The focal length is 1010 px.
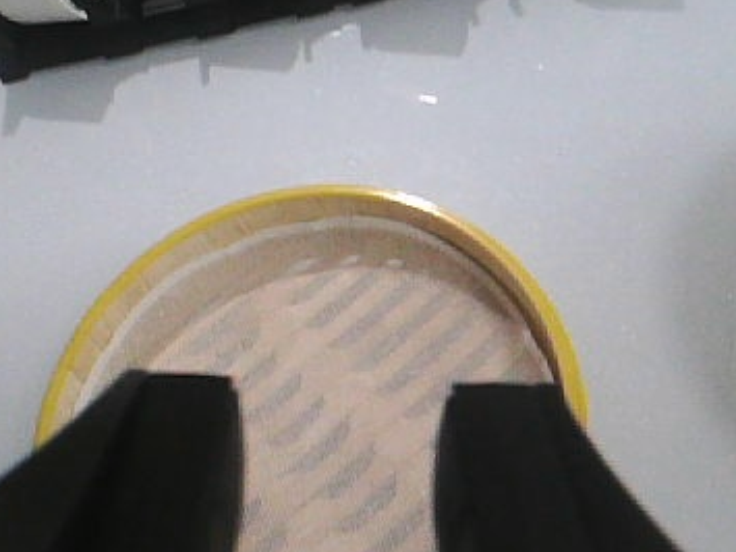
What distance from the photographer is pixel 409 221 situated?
0.465m

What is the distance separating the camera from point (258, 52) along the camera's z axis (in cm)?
58.9

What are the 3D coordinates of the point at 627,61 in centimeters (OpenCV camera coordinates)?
(13.7, -11.4, 53.8)

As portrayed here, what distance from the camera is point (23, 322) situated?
528 millimetres

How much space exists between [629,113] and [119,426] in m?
0.461

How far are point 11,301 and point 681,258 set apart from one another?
33.9 cm

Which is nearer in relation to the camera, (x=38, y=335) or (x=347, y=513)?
(x=347, y=513)

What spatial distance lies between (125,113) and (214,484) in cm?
51.6

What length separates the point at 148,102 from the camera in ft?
1.922

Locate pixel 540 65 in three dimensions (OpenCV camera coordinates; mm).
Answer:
(93, -114, 547)

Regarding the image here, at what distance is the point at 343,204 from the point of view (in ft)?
1.547

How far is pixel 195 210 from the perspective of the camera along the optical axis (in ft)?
1.790

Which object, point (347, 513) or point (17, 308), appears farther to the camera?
point (17, 308)

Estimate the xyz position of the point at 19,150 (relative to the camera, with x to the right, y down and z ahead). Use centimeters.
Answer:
(-20.2, -7.3, 58.4)

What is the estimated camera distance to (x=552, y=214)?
0.505m

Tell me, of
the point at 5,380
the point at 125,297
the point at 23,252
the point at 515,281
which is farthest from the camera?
the point at 23,252

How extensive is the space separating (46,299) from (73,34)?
0.545 feet

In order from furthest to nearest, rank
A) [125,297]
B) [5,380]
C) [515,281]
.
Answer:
1. [5,380]
2. [125,297]
3. [515,281]

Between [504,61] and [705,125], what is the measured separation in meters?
0.111

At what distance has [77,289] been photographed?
53.3 cm

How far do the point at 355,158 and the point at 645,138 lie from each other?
15.0 cm

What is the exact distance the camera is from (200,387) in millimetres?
114

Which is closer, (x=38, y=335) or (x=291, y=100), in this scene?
(x=38, y=335)
